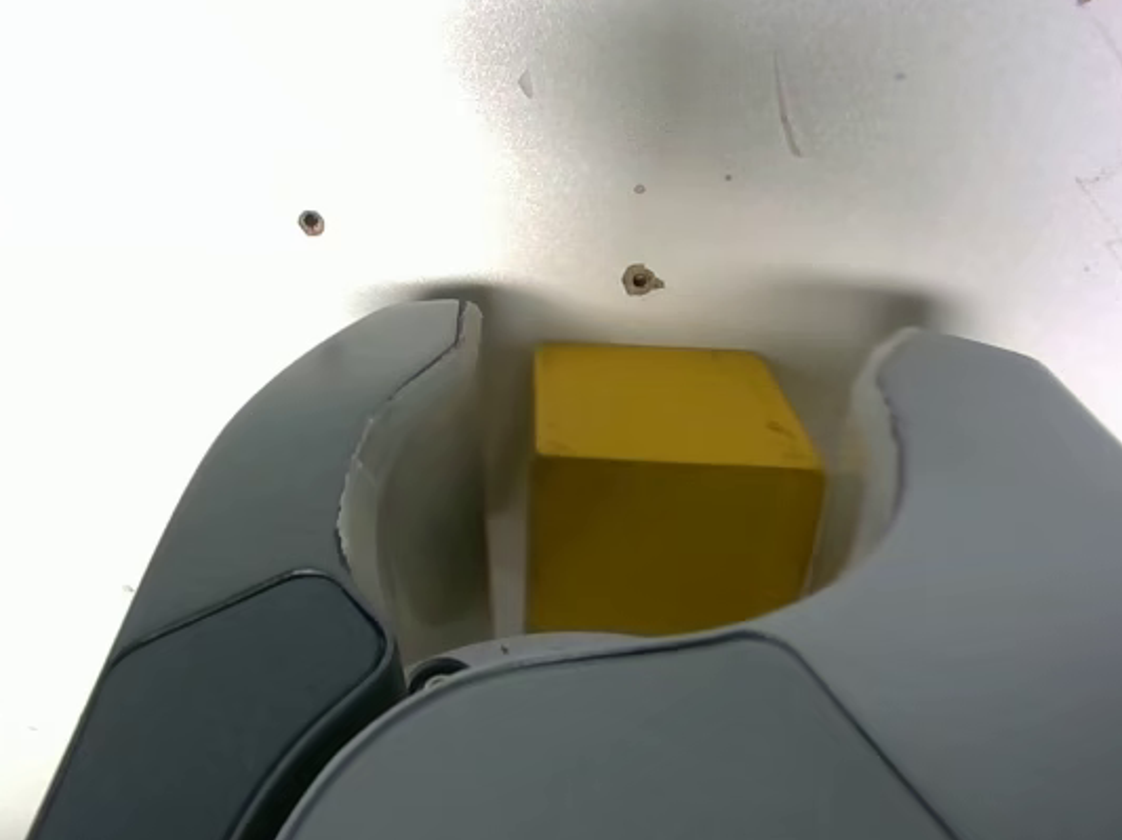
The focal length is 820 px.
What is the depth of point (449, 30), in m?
0.126
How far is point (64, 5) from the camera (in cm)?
12.9
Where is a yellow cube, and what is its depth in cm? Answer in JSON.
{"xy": [668, 487], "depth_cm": 11.1}
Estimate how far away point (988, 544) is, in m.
0.067
